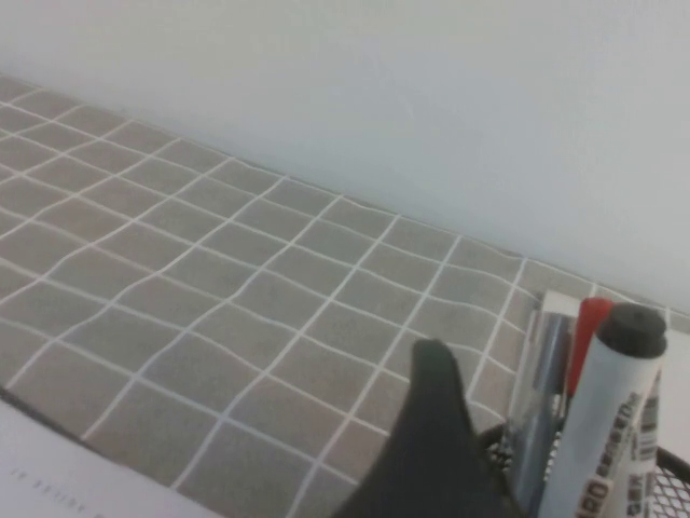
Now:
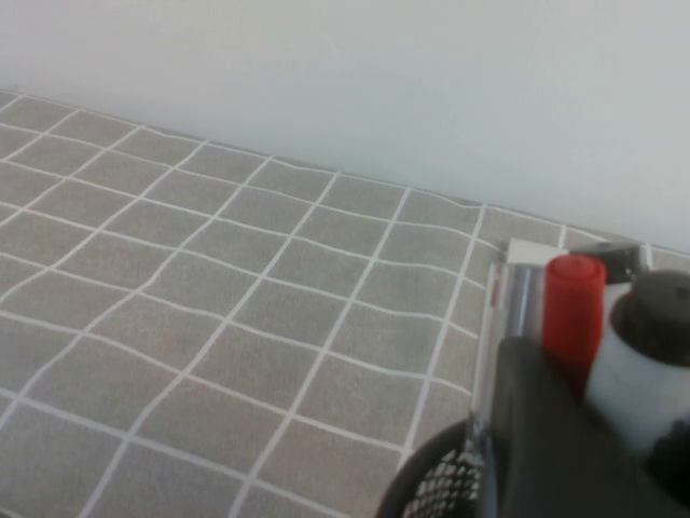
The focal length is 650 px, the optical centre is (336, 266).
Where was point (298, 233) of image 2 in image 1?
[361, 265]
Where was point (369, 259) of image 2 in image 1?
[421, 294]
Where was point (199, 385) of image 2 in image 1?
[277, 384]
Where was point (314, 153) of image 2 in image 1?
[378, 196]
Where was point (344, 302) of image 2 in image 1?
[398, 329]
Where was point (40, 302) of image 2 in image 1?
[150, 301]
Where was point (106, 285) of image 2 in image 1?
[203, 292]
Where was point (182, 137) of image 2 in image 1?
[266, 170]
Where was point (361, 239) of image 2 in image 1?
[415, 276]
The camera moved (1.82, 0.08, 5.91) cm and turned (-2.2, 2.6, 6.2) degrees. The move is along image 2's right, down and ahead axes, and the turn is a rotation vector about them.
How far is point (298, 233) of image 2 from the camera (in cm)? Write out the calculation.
Same point in image 1: (361, 265)
Lens distortion: small
With the camera's turn undone = (361, 265) rotated by (2.2, -2.6, -6.2) degrees = (330, 239)
Disparity in x = 330 - 298 = 32 px
Pixels from centre = 330 - 336 = -6 px
Depth = (focal length × move right - pixels from centre × move ahead) / disparity = (650 × 1.82 - (-6) × 5.91) / 32 = (1183 - (-35.46)) / 32 = 1218.46 / 32 = 38.1 cm
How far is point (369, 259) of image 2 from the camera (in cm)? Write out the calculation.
Same point in image 1: (421, 294)
Lens distortion: small
With the camera's turn undone = (421, 294) rotated by (2.2, -2.6, -6.2) degrees = (392, 261)
Disparity in x = 392 - 369 = 23 px
Pixels from centre = 392 - 336 = 56 px
Depth = (focal length × move right - pixels from centre × move ahead) / disparity = (650 × 1.82 - 56 × 5.91) / 23 = (1183 - 330.96) / 23 = 852.04 / 23 = 37.0 cm
